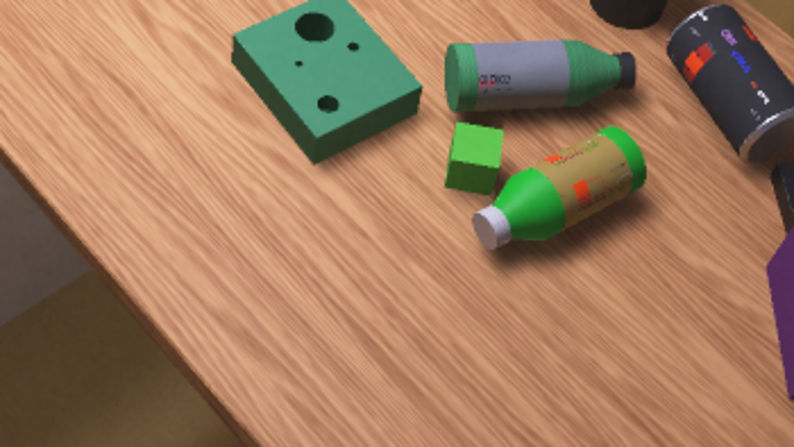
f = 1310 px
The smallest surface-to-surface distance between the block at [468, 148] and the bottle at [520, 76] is 25 millimeters.
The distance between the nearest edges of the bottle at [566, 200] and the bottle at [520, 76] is 36 millimeters.
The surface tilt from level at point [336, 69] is 0 degrees.
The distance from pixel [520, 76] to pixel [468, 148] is 79 millimeters.
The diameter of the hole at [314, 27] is 32 millimeters.
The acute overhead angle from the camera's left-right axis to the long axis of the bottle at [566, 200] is 35 degrees.
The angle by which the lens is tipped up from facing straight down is 34 degrees.
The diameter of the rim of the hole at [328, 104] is 17 millimeters.
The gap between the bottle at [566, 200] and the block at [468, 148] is 9 millimeters.
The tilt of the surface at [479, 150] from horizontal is 1 degree.
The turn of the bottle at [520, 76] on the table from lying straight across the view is 8 degrees.
